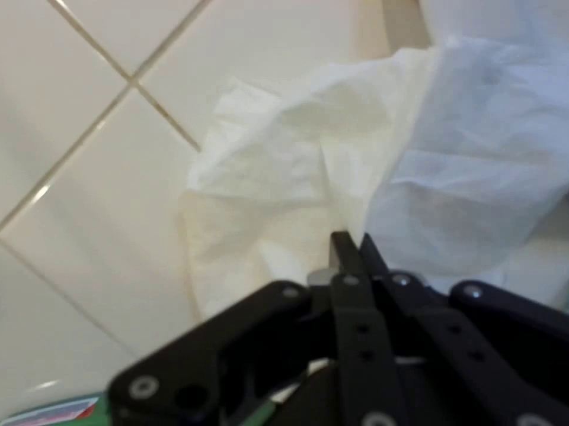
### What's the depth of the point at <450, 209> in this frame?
17.2 centimetres

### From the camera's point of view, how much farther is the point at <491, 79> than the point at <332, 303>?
4.8 centimetres

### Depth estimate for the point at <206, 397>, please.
8.6 centimetres

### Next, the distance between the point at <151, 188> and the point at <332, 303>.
12.6 centimetres

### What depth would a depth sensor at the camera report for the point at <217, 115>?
19.3 centimetres

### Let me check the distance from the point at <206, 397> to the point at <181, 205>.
13.1 centimetres

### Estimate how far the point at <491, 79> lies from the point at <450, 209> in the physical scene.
5.0 centimetres

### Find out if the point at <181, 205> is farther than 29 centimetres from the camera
No

